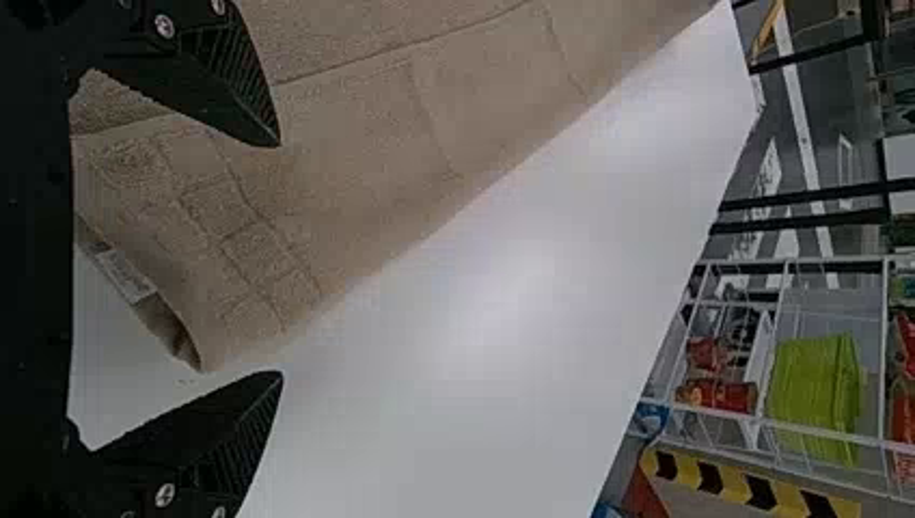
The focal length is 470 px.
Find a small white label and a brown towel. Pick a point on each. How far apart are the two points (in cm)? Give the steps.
Small white label: pixel (134, 285), depth: about 21.6 cm
Brown towel: pixel (234, 232), depth: about 26.3 cm
Difference in the image plane: about 3.6 cm
Depth difference = 26.3 - 21.6 = 4.7 cm
Straight-line distance = sqrt(difference in the image plane^2 + depth difference^2) = sqrt(3.6^2 + 4.7^2) = 5.9 cm
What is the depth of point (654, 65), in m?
0.63
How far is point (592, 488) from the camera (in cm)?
47.9
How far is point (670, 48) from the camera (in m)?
0.66
